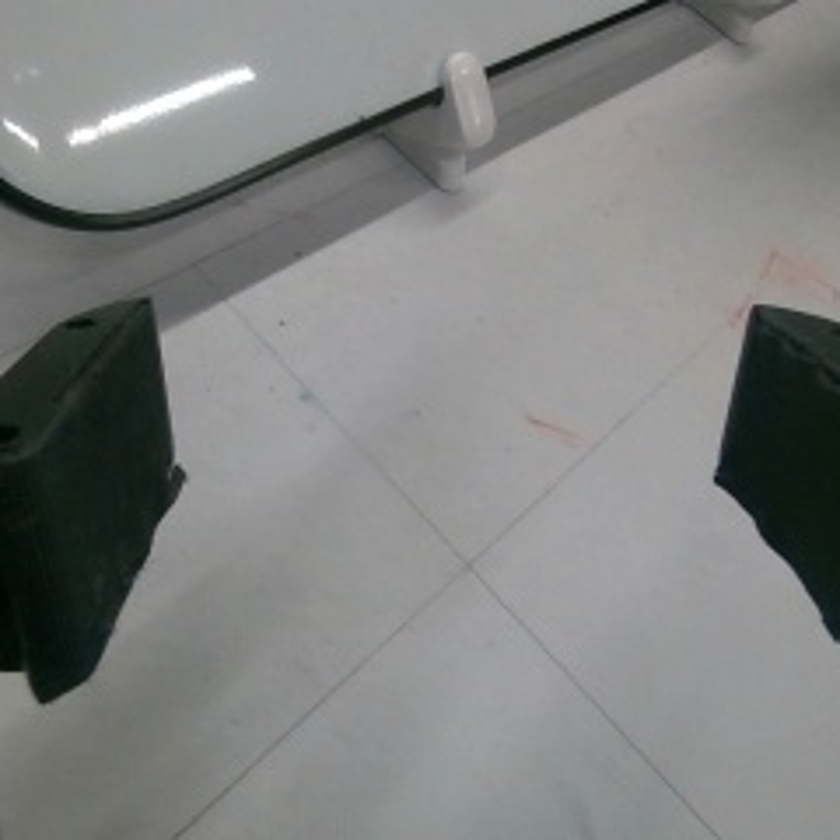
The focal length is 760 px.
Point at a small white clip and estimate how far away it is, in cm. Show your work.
Position in the image: (442, 131)
Opposite edges: (418, 165), (488, 82)
Size in the image = √((488 - 418)² + (165 - 82)²) = 109 px
Real size ≈ 2.8 cm
Distance = focal length × real size / size in the image = 760 × 2.8 / 109 = 19.5 cm
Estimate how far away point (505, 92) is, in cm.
24.1
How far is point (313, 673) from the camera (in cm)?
13.6
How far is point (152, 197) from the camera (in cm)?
14.5
